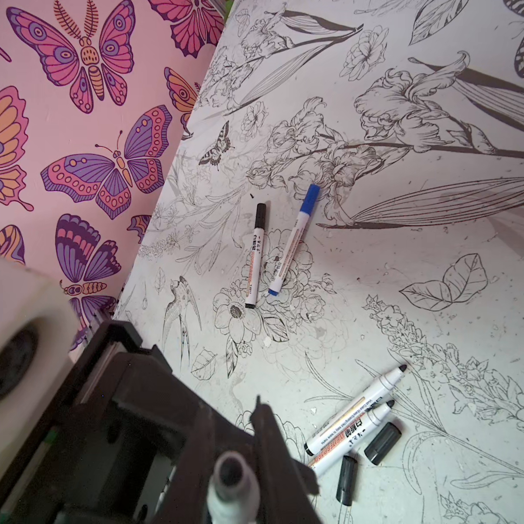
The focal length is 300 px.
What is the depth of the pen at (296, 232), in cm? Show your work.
Physical size: about 13.7 cm
Endpoints: (271, 295), (316, 185)
Apparent size = sqrt((316 - 271)^2 + (295 - 185)^2) = 119 px
Depth = focal length * physical size / apparent size = 300 * 13.7 / 119 = 34.5 cm
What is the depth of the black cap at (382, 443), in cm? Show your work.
Physical size: about 3.6 cm
Endpoints: (369, 459), (396, 426)
Apparent size = sqrt((396 - 369)^2 + (459 - 426)^2) = 43 px
Depth = focal length * physical size / apparent size = 300 * 3.6 / 43 = 25.1 cm
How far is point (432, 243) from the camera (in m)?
0.27
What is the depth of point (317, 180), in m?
0.37
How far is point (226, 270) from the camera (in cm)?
44.5
